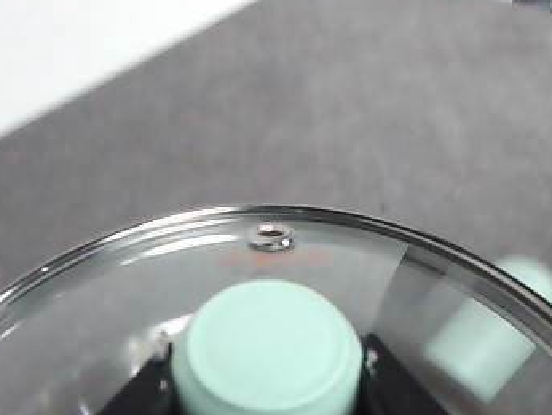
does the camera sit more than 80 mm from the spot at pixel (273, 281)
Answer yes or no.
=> yes
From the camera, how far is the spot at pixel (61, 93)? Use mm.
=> 600 mm from the camera.
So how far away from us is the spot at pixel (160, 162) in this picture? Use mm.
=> Somewhere near 535 mm.
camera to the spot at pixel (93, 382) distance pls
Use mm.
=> Depth: 172 mm.
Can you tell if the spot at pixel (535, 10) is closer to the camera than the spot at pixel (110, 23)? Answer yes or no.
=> no
